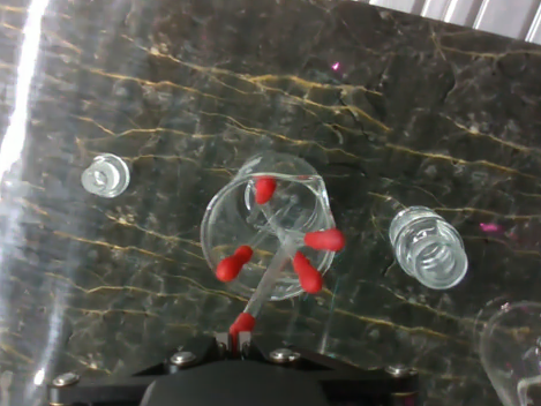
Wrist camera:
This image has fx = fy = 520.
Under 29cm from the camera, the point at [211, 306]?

no

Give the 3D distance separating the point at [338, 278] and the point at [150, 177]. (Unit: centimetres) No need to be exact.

about 18cm

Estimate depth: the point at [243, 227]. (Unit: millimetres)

about 426mm

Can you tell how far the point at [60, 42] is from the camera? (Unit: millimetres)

about 416mm

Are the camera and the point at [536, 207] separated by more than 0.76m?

no

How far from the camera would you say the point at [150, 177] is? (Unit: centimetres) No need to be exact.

about 44cm

